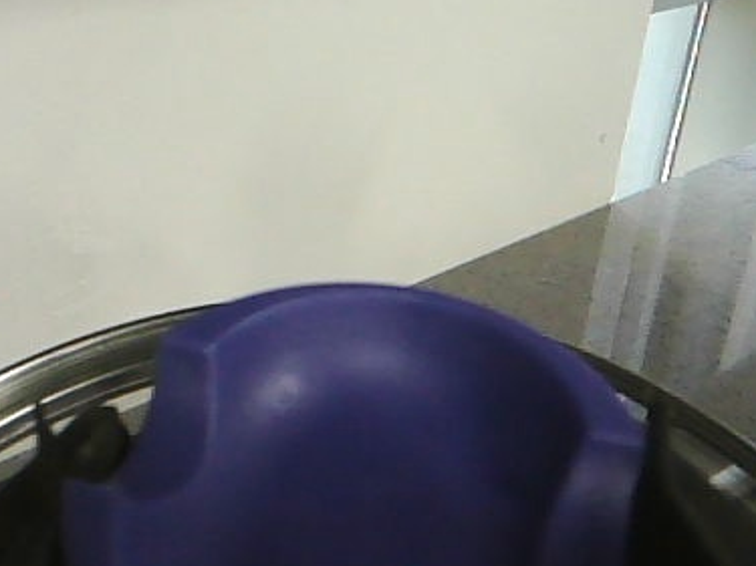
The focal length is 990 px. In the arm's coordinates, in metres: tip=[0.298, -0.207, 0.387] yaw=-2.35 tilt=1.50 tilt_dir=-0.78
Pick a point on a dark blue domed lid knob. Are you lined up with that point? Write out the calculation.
Dark blue domed lid knob: at (355, 514)
Where the gripper would land if it went straight down: (362, 483)
Error right in the picture ≈ -0.001 m
Error up in the picture ≈ -0.010 m
Picture right, in the arm's axes = (cos(yaw), sin(yaw)) = (cos(-2.35), sin(-2.35)) = (-0.703, -0.711)
Picture up, in the arm's axes = (-sin(yaw), cos(yaw)) = (0.711, -0.703)
Move = error right · picture right + error up · picture up = -0.001 · (-0.703, -0.711) + (-0.010) · (0.711, -0.703) = (-0.006, 0.008) m
Target = tip + move = (0.298, -0.207) + (-0.006, 0.008) = (0.292, -0.199) m
Distance to move = √((-0.006)² + 0.008²) = 0.010 m
Lined up (within 0.02 m)? 0.010 < 0.02, so yes
